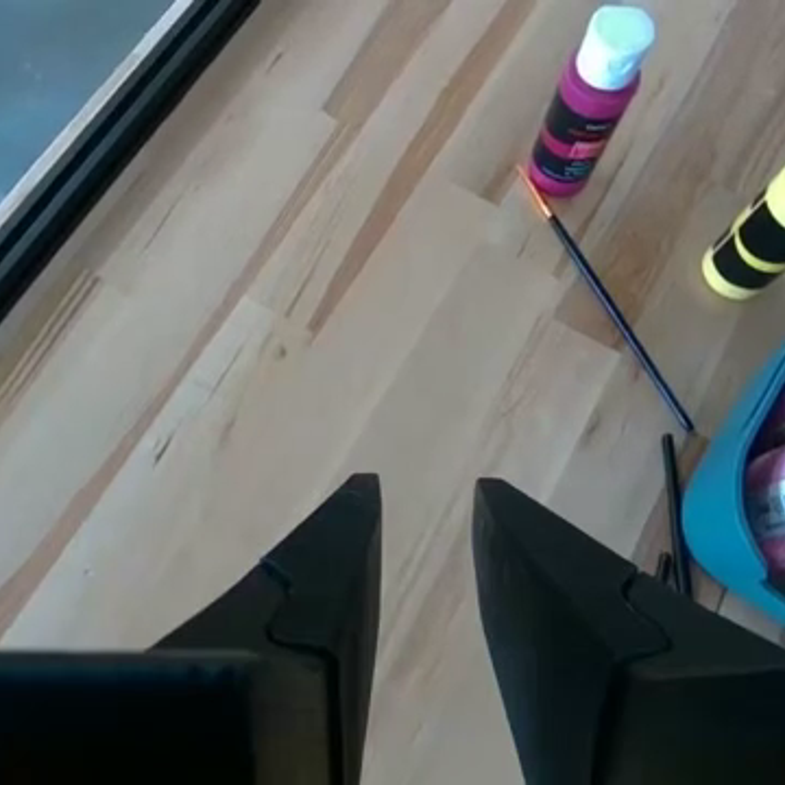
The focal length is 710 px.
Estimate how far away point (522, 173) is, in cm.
37.9
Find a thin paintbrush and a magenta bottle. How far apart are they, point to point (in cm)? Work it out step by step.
Thin paintbrush: pixel (552, 219), depth ≈ 36.9 cm
Magenta bottle: pixel (596, 88), depth ≈ 30.3 cm
Difference in the image plane ≈ 4.0 cm
Depth difference = 36.9 − 30.3 = 6.6 cm
Distance = √(difference in the image plane² + depth difference²) = √(4.0² + 6.6²) = 7.7 cm
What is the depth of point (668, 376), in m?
0.34
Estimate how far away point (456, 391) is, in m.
0.34
